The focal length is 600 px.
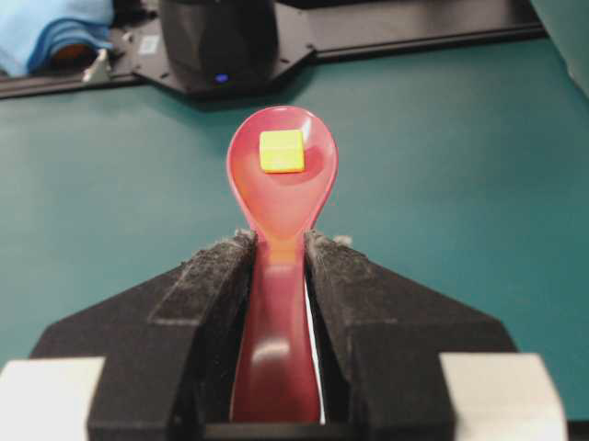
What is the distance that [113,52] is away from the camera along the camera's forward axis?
26.56 inches

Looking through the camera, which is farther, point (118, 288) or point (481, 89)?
point (481, 89)

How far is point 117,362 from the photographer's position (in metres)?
0.08

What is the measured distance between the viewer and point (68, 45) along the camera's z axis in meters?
0.67

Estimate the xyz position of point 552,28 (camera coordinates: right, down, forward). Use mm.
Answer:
(284, -218, 647)

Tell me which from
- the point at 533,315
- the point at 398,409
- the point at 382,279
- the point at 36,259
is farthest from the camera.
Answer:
the point at 36,259

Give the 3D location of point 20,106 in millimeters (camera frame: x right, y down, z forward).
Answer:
(-292, -133, 646)

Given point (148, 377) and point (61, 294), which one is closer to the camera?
point (148, 377)

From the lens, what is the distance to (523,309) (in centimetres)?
42.1

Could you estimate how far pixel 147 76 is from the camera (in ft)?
2.05

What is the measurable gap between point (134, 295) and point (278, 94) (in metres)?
0.55

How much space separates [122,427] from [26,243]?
469 mm

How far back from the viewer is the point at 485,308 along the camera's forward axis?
1.392 feet

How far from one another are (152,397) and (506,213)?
45.5 cm

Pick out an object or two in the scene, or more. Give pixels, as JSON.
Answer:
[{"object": "spoon", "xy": [282, 197]}]

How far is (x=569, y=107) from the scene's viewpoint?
0.58 meters

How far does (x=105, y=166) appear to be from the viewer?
1.851 feet

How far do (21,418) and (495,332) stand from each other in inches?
2.55
